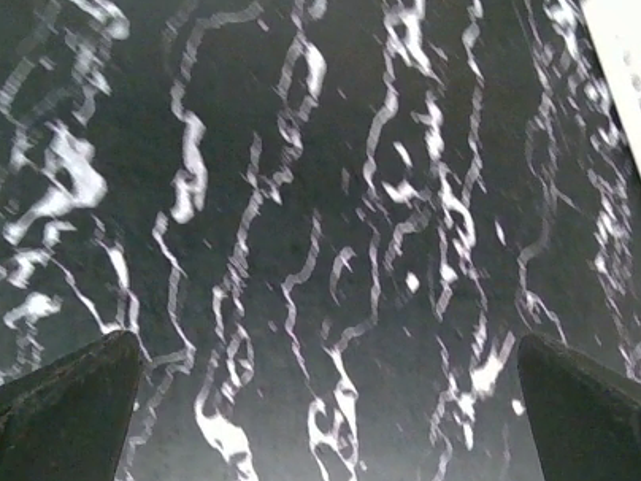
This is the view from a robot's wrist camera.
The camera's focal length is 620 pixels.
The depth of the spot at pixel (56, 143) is 29.0 centimeters.
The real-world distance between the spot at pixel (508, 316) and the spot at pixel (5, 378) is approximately 25.1 centimeters.
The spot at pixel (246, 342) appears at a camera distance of 30.0 centimeters.
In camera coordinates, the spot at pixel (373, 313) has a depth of 31.8 centimeters.
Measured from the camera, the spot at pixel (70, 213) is 28.7 centimeters away.
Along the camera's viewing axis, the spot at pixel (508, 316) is 33.7 centimeters out.
